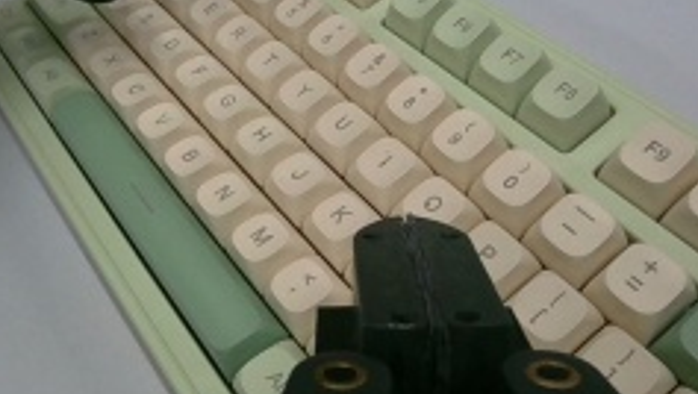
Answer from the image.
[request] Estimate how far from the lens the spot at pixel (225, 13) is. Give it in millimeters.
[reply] 219 mm from the camera.
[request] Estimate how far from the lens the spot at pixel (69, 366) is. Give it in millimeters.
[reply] 183 mm from the camera.
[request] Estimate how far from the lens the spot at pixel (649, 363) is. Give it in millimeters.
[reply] 128 mm from the camera.
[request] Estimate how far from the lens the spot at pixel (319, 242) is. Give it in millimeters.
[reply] 164 mm from the camera.
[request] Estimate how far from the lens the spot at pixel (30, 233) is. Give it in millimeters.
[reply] 215 mm from the camera.
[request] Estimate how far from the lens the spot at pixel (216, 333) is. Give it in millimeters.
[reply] 152 mm from the camera.
